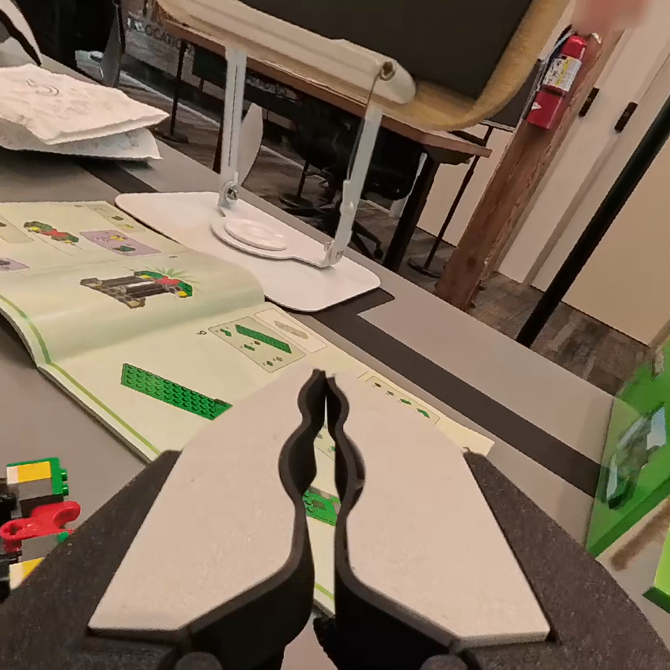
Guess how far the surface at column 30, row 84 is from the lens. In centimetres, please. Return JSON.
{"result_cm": 49.7}

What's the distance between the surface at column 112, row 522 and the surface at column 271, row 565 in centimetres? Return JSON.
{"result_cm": 2.9}

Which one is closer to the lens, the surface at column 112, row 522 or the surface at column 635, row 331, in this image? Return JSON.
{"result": "surface at column 112, row 522"}

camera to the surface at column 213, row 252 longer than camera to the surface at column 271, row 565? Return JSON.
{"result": true}

